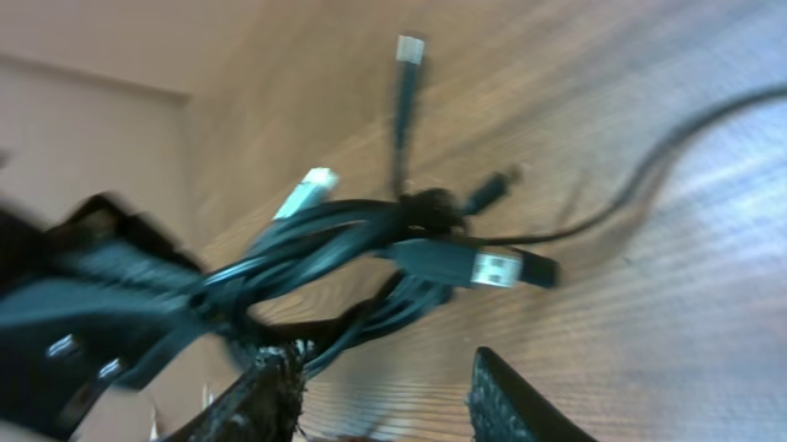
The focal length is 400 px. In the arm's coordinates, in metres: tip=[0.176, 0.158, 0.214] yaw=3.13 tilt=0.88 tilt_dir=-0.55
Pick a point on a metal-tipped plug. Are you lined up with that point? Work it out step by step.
Metal-tipped plug: pixel (510, 269)
Spot straight below the gripper: (650, 268)
Offset right in the picture ≈ 0.002 m
Offset up in the picture ≈ 0.018 m
Picture right, in the arm's axes = (cos(yaw), sin(yaw)) = (cos(3.13), sin(3.13)) = (-1.000, 0.012)
Picture up, in the arm's axes = (-sin(yaw), cos(yaw)) = (-0.012, -1.000)
Move = offset right × picture right + offset up × picture up = 0.002 × (-1.000, 0.012) + 0.018 × (-0.012, -1.000) = (-0.002, -0.018) m
Goal = tip + move = (0.176, 0.158) + (-0.002, -0.018) = (0.174, 0.140) m
Distance to move = √((-0.002)² + (-0.018)²) = 0.018 m
Lined up (within 0.02 m)? 0.018 < 0.02, so yes
